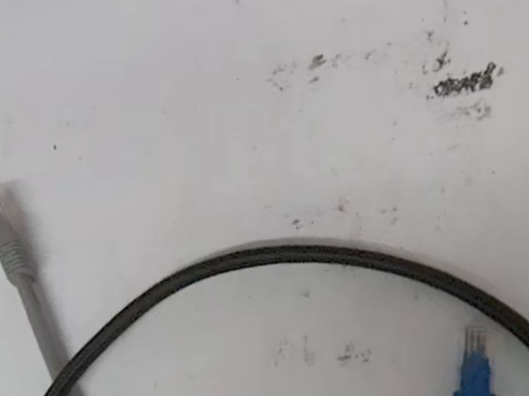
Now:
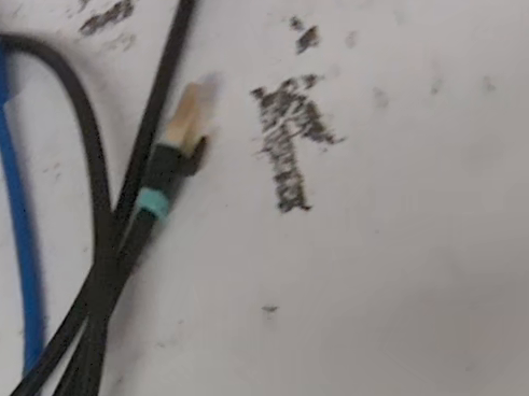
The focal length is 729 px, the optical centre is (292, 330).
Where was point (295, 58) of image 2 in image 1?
out of view
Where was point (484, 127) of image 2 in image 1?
out of view
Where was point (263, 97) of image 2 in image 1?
out of view
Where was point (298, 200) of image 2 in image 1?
out of view
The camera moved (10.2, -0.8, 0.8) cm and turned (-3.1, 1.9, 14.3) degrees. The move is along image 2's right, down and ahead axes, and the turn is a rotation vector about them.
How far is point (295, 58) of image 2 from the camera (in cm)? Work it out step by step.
Match in image 1: out of view, so can't triangulate
Depth by eye ~ 24.9 cm
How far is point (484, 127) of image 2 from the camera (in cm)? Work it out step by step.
Match in image 1: out of view, so can't triangulate
Depth by eye ~ 22.4 cm
